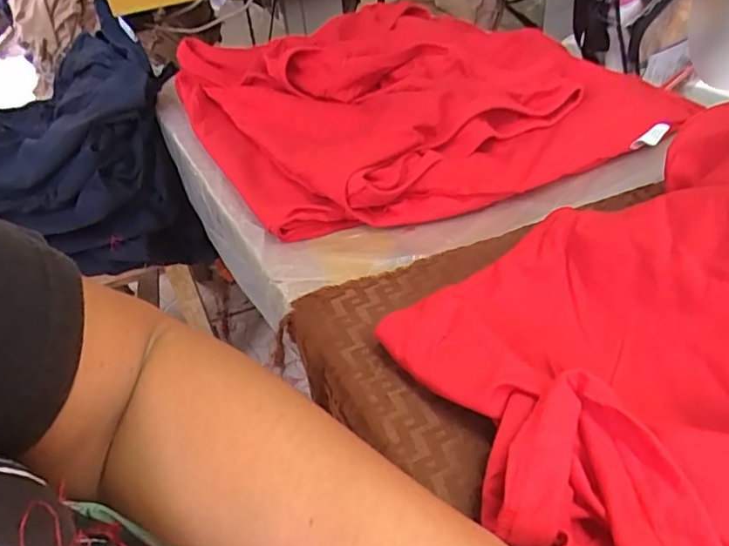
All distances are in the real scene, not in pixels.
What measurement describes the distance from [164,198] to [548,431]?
644mm

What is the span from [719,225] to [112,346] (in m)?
0.32

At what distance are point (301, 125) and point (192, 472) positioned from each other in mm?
448

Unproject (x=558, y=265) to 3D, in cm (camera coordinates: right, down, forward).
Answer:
(13.5, -0.5, 38.1)

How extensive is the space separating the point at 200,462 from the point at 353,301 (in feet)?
0.63

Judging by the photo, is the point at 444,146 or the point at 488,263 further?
the point at 444,146

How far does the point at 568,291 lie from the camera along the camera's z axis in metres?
0.38

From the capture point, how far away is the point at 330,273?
41.9 cm

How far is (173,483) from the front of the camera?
0.707 feet

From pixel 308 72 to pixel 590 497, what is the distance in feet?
1.70

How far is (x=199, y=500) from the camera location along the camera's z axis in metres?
0.21

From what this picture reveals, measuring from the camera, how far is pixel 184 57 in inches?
27.53

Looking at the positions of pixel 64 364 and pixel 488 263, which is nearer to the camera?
pixel 64 364

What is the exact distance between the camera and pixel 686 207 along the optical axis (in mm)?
322

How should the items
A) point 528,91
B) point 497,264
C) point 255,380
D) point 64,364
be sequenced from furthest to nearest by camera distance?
point 528,91, point 497,264, point 255,380, point 64,364

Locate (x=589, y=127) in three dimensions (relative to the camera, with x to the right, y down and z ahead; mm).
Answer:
(210, -135, 516)

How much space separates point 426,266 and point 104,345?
0.25 metres

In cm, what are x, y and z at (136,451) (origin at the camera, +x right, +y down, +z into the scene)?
(-9.4, 7.4, 22.3)

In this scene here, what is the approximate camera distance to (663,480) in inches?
9.64

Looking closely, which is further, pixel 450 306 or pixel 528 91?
pixel 528 91

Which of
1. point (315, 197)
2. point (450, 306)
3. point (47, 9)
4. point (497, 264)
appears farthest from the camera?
point (47, 9)

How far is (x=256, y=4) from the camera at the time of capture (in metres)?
1.52

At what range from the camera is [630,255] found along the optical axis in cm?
33.6
